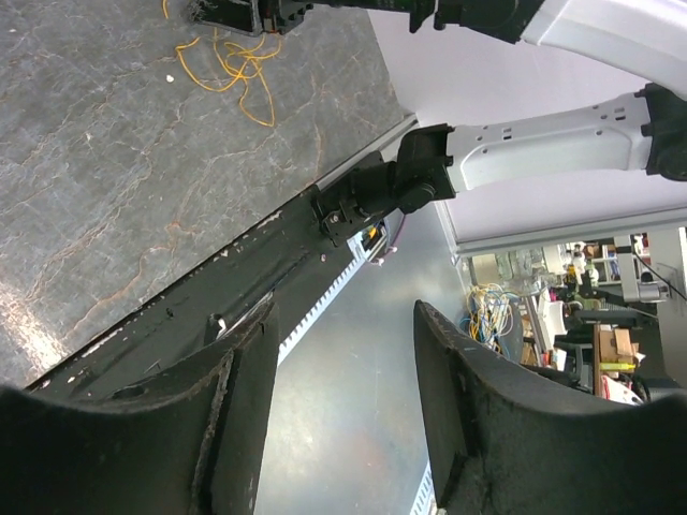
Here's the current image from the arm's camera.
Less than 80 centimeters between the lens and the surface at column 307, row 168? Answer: Yes.
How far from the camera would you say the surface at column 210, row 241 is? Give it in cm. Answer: Roughly 37.8 centimeters.
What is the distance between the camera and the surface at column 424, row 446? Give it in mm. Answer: Roughly 658 millimeters.
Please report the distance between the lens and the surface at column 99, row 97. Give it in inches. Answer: Roughly 12.3 inches.
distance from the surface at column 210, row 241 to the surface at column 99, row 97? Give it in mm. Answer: Roughly 140 millimeters.
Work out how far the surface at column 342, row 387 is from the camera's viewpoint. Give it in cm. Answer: Roughly 50.6 centimeters.
